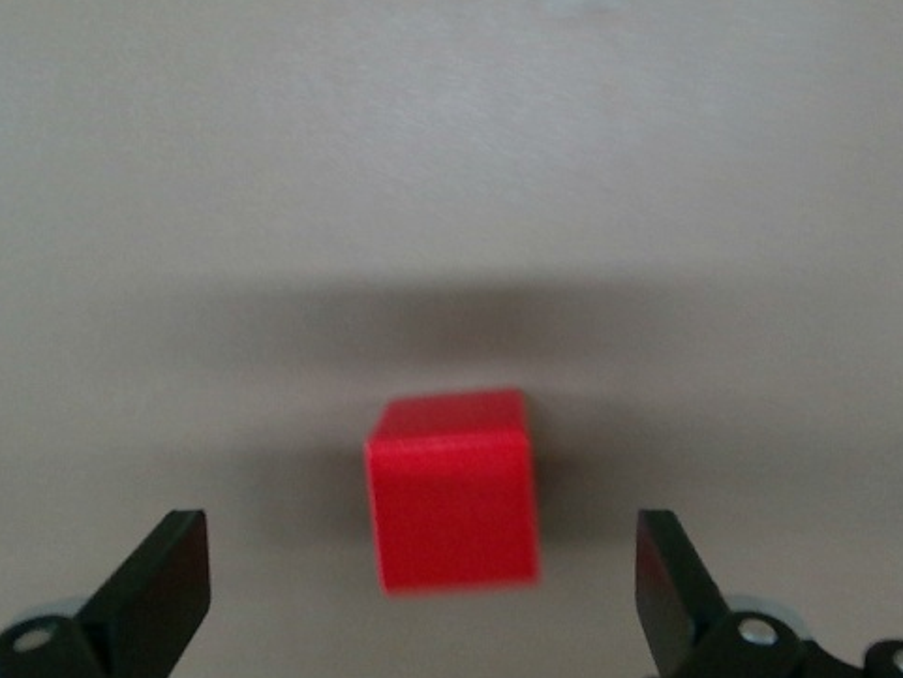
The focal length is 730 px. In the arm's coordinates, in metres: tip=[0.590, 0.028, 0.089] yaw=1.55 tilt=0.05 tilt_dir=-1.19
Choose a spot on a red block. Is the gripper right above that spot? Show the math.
Red block: at (449, 455)
Spot straight below the gripper: (441, 447)
Offset right in the image: about 0.002 m
Offset up in the image: about -0.002 m
Image right, in the arm's axes = (cos(yaw), sin(yaw)) = (cos(1.55), sin(1.55)) = (0.021, 1.000)
Image up, in the arm's axes = (-sin(yaw), cos(yaw)) = (-1.000, 0.021)
Move = offset right * image right + offset up * image up = 0.002 * (0.021, 1.000) + (-0.002) * (-1.000, 0.021) = (0.002, 0.002) m
Goal = tip + move = (0.590, 0.028) + (0.002, 0.002) = (0.592, 0.030) m
Distance to move = sqrt(0.002^2 + 0.002^2) = 0.003 m
Lined up (within 0.02 m)? 0.003 < 0.02, so yes
